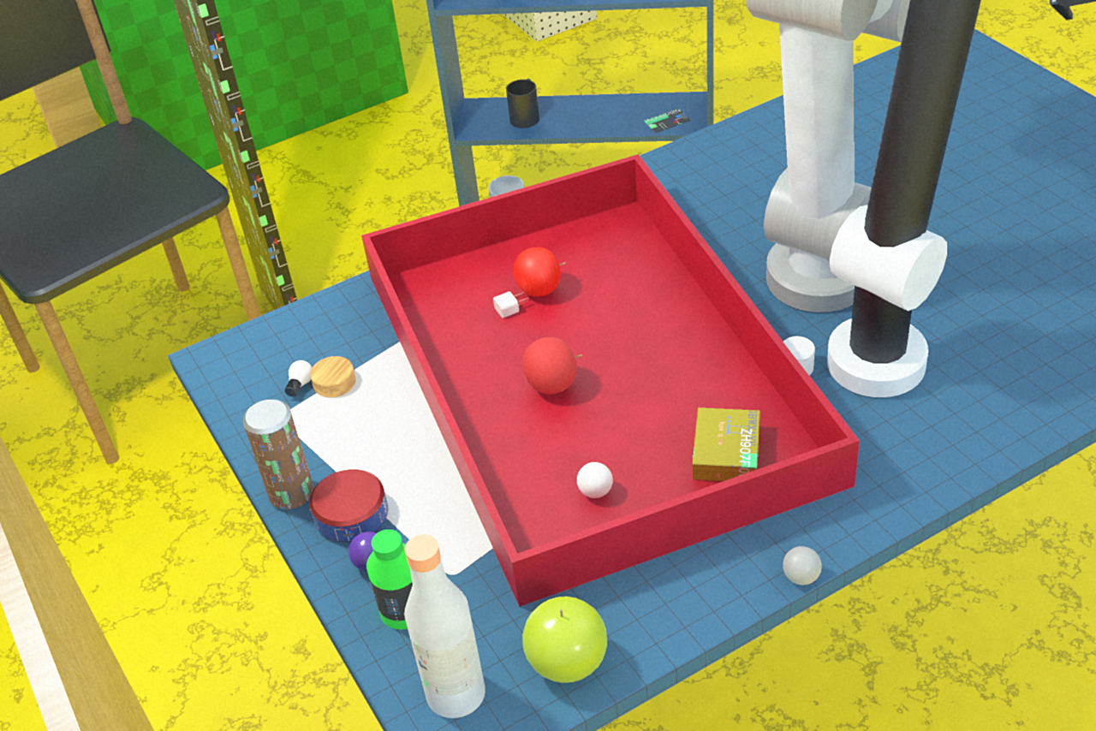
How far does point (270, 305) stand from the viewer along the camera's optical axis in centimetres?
310.1

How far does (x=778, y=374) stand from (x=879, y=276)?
18.0cm

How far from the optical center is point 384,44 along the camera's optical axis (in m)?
3.57

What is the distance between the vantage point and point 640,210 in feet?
6.29

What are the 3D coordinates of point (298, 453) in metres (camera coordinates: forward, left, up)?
(1.528, 0.279, -0.098)

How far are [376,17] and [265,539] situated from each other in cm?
153.2

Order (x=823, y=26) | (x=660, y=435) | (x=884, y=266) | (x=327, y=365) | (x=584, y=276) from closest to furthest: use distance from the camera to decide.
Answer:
1. (x=823, y=26)
2. (x=884, y=266)
3. (x=660, y=435)
4. (x=327, y=365)
5. (x=584, y=276)

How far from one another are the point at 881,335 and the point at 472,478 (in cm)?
50.3

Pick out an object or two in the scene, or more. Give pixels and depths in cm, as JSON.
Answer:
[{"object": "ball", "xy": [801, 565], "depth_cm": 140.9}]

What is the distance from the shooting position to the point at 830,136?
1557mm

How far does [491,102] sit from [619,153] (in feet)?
1.60

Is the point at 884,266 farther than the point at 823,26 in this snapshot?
Yes

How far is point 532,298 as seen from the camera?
1801 millimetres

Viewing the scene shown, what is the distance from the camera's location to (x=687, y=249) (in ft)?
5.87

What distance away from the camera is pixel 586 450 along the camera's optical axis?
1.60 metres

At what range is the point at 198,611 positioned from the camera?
2.49 m

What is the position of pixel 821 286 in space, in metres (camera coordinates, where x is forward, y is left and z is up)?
(1.722, -0.345, 0.100)

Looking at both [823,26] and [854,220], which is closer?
[823,26]
